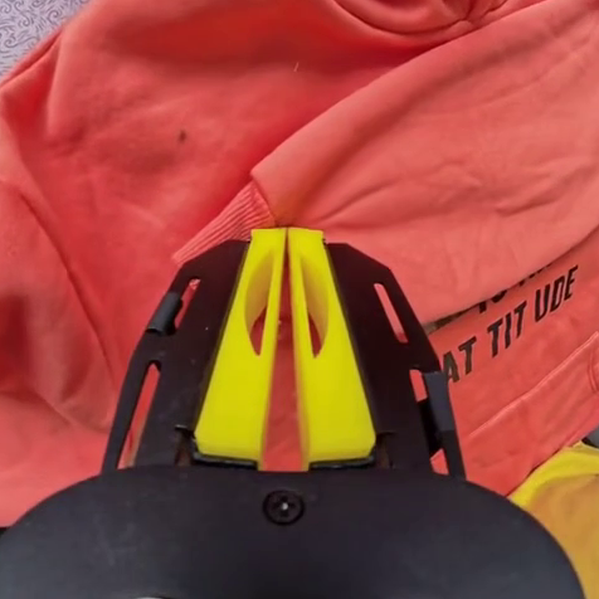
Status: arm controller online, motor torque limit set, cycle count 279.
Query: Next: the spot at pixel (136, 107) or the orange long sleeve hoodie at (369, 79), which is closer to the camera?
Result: spot at pixel (136, 107)
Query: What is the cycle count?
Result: 279 cycles.
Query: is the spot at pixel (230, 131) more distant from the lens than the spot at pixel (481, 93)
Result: no
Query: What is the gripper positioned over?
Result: The gripper is over a coral-coloured garment with dark lettering.
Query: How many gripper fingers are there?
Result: Two fingers.
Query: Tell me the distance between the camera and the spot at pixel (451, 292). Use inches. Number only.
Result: 7.8
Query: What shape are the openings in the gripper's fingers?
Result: The openings are rounded and elongated, like ovals.
